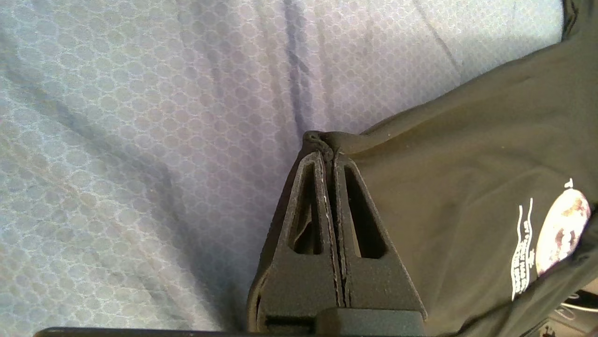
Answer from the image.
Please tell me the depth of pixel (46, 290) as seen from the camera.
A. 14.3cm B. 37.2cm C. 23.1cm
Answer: A. 14.3cm
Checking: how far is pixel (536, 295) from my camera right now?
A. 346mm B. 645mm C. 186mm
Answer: A. 346mm
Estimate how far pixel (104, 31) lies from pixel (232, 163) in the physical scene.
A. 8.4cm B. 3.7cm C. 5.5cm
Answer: A. 8.4cm
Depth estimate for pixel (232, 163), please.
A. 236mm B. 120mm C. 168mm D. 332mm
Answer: C. 168mm
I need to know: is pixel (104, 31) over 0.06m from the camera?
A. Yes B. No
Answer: A. Yes
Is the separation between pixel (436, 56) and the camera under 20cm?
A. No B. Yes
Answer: A. No
